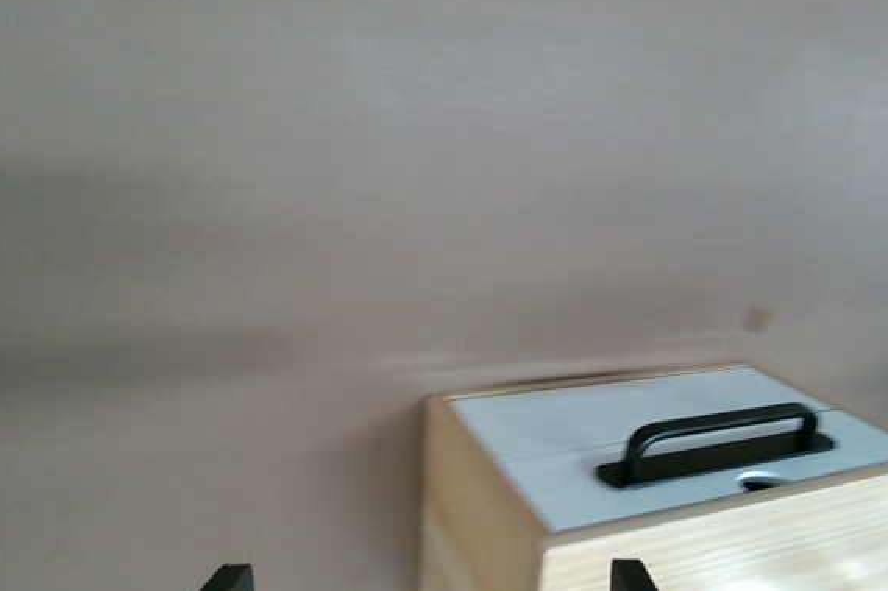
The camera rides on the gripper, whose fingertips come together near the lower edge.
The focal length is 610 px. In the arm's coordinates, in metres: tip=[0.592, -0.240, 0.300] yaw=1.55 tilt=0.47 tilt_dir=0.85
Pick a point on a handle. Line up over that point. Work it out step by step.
Handle: pixel (640, 470)
Spot straight below the gripper: (301, 287)
Error right in the image ≈ 0.180 m
Error up in the image ≈ -0.101 m
Image right, in the arm's axes = (cos(yaw), sin(yaw)) = (cos(1.55), sin(1.55)) = (0.021, 1.000)
Image up, in the arm's axes = (-sin(yaw), cos(yaw)) = (-1.000, 0.021)
Move = error right × image right + error up × image up = 0.180 × (0.021, 1.000) + (-0.101) × (-1.000, 0.021) = (0.105, 0.178) m
Target = tip + move = (0.592, -0.240) + (0.105, 0.178) = (0.697, -0.062) m
Length of the move = √(0.105² + 0.178²) = 0.207 m
Lined up to begin with (within 0.02 m)? 0.207 ≥ 0.02, so no
